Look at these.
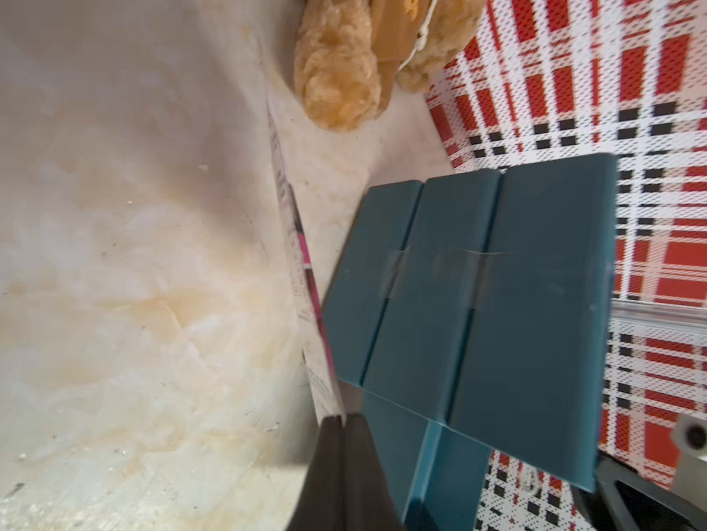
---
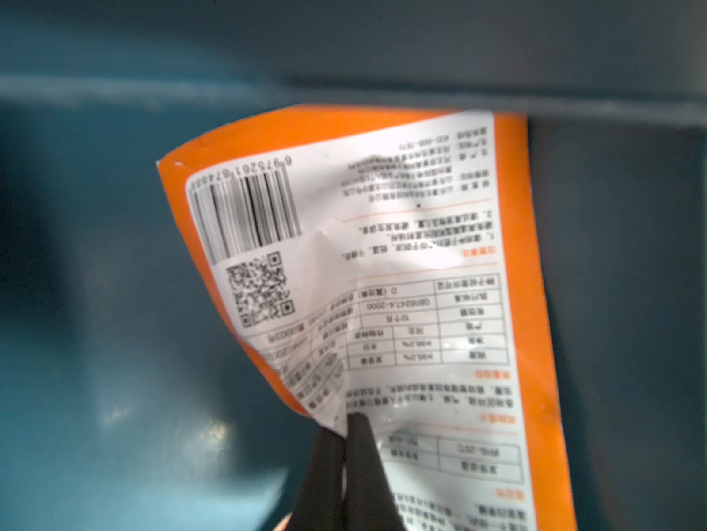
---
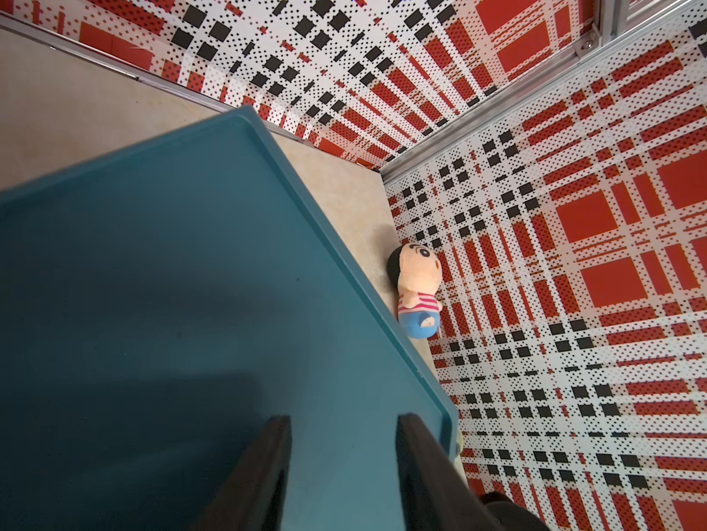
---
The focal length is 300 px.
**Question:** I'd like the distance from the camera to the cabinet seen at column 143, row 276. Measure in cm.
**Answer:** ~9.2 cm.

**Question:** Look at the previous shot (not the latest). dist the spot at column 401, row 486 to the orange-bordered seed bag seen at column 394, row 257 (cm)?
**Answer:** ~7.4 cm.

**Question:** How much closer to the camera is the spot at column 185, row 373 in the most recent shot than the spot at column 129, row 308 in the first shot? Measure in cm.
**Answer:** 8.8 cm.

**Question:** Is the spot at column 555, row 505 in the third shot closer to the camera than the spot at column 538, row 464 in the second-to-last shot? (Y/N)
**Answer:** N.

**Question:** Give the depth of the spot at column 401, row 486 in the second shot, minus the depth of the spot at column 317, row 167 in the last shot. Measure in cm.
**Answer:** -42.9 cm.

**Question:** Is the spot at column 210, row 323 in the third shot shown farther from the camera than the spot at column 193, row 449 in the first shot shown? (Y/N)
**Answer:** N.

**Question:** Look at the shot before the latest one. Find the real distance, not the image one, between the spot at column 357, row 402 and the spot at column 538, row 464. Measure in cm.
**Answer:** ~6.4 cm.

